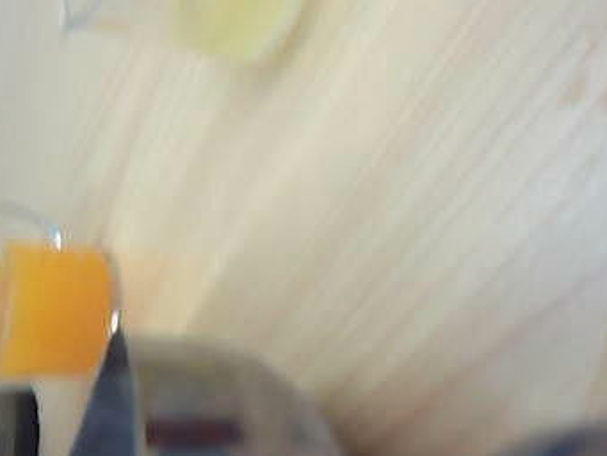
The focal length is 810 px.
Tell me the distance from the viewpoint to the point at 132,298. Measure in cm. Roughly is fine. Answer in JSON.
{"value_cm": 30}
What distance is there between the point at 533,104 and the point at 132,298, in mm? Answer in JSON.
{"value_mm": 188}
